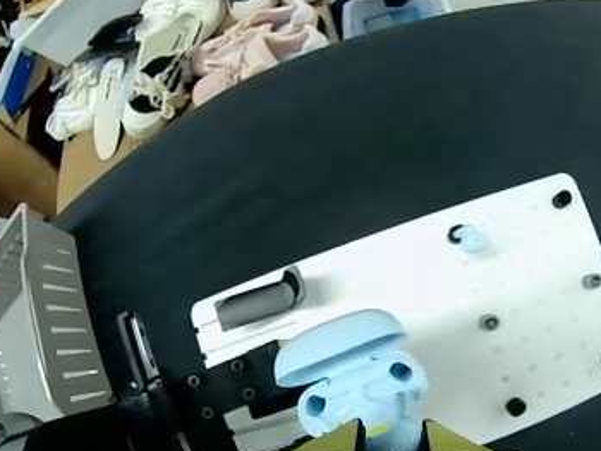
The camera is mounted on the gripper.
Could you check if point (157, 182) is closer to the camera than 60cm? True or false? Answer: True
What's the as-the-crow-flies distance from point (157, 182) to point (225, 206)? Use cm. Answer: 8.5cm
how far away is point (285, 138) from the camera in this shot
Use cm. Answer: 28.4cm
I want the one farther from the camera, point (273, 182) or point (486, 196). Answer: Point (273, 182)
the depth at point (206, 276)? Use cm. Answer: 27.7cm
